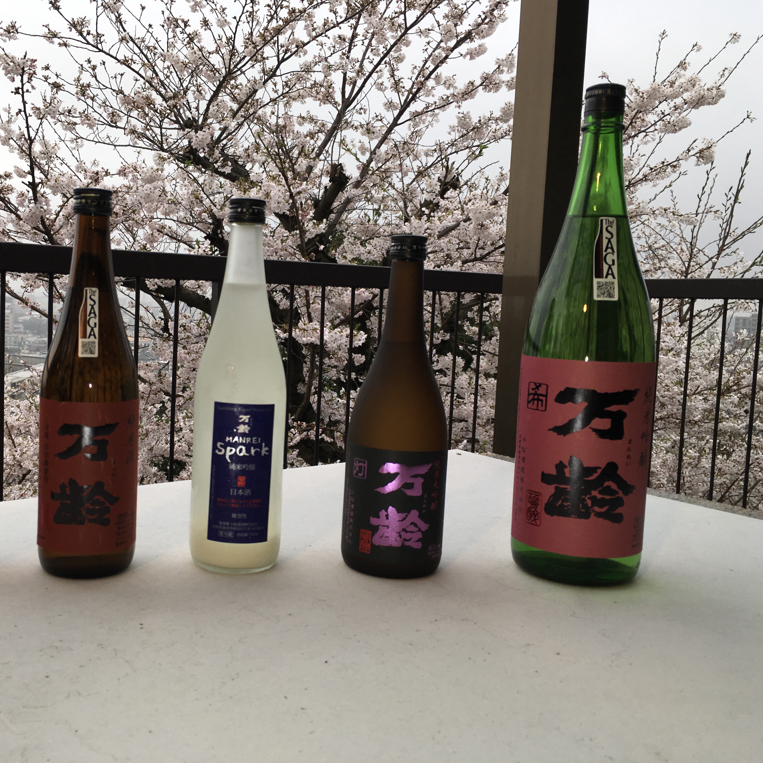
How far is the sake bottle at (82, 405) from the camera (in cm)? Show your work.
Edge pixels: (94, 187), (87, 577)
Real size ≈ 31.0 cm
Size in the image = √((94 - 87)² + (577 - 187)²) = 390 px
Focal length ≈ 850 px
Depth = focal length × real size / size in the image = 850 × 31.0 / 390 = 67.6 cm
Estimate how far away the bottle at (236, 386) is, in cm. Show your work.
Edge pixels: (248, 197), (234, 573)
Real size ≈ 31.1 cm
Size in the image = √((248 - 234)² + (573 - 197)²) = 376 px
Depth = focal length × real size / size in the image = 850 × 31.1 / 376 = 70.3 cm
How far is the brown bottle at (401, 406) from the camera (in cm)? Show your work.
Edge pixels: (410, 234), (390, 577)
Real size ≈ 28.7 cm
Size in the image = √((410 - 390)² + (577 - 234)²) = 344 px
Depth = focal length × real size / size in the image = 850 × 28.7 / 344 = 70.9 cm
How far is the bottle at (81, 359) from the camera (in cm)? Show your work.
Edge pixels: (94, 187), (86, 577)
Real size ≈ 30.9 cm
Size in the image = √((94 - 86)² + (577 - 187)²) = 390 px
Depth = focal length × real size / size in the image = 850 × 30.9 / 390 = 67.3 cm
